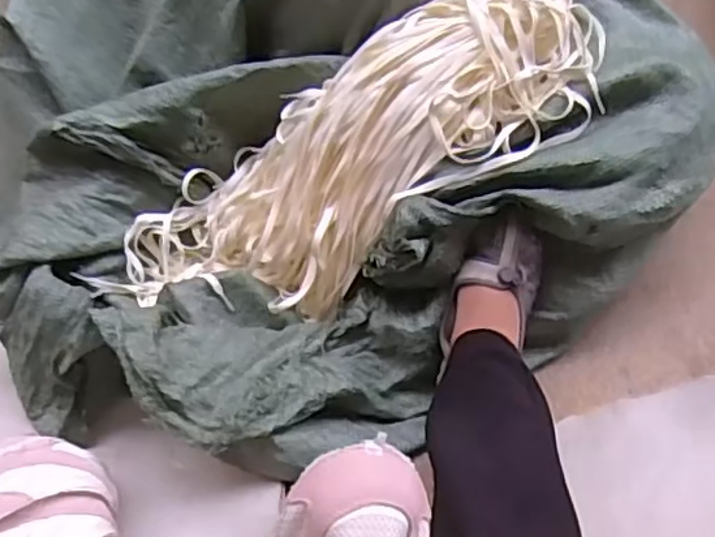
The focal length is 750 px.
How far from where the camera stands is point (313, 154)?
2.492ft

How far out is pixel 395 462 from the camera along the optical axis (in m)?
0.41

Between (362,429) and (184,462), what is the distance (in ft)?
0.63

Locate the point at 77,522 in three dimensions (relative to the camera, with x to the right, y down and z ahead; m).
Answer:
(-0.239, 0.217, 0.632)

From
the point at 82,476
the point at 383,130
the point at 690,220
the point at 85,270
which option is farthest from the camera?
the point at 690,220

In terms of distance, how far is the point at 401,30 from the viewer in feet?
2.46

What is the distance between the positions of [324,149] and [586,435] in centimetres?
38.8

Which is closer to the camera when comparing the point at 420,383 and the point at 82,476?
the point at 82,476

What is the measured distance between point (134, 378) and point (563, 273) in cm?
44.0

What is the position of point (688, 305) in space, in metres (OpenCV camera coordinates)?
(0.379, 0.043, 0.857)

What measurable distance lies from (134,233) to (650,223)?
0.54 m

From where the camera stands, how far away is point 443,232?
714 millimetres

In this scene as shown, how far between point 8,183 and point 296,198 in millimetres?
358

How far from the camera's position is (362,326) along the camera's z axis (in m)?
0.78

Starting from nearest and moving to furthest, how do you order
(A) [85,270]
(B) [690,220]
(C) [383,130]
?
(C) [383,130] < (A) [85,270] < (B) [690,220]

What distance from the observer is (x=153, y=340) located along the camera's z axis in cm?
69.2

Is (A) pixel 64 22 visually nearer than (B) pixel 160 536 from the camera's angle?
No

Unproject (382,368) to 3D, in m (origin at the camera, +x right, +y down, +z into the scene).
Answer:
(0.026, 0.106, 0.790)

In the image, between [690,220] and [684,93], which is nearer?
[684,93]

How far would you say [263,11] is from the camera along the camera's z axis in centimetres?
79.0

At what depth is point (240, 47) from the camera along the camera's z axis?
2.665 ft

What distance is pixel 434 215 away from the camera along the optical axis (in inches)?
27.72

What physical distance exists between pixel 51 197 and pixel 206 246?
0.17m
